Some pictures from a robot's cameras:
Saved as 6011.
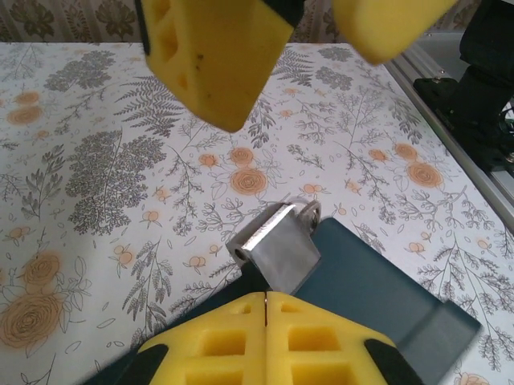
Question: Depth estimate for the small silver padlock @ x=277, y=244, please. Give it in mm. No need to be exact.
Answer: 111

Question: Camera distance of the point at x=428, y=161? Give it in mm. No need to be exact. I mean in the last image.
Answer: 374

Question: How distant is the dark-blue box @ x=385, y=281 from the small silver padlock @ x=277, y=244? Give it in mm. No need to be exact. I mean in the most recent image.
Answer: 52

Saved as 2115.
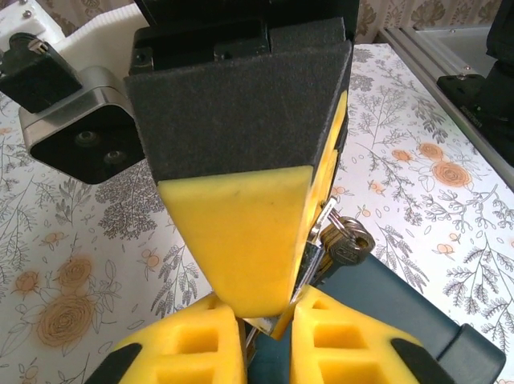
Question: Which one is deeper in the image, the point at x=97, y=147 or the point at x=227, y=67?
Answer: point at x=97, y=147

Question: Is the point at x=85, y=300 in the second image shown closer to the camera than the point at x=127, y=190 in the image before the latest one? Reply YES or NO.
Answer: YES.

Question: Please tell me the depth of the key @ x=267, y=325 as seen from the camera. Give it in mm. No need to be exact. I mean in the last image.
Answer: 80

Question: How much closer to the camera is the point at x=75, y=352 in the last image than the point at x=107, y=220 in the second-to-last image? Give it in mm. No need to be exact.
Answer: 67

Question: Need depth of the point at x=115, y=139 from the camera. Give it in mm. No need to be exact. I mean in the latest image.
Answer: 134

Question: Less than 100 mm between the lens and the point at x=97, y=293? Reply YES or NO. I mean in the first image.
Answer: NO.

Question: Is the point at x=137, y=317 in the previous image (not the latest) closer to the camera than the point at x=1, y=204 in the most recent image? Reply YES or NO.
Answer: YES.

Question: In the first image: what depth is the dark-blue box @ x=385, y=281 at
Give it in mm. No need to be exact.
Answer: 128

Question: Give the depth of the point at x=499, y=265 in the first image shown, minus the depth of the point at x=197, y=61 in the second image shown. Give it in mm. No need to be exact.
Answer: 198

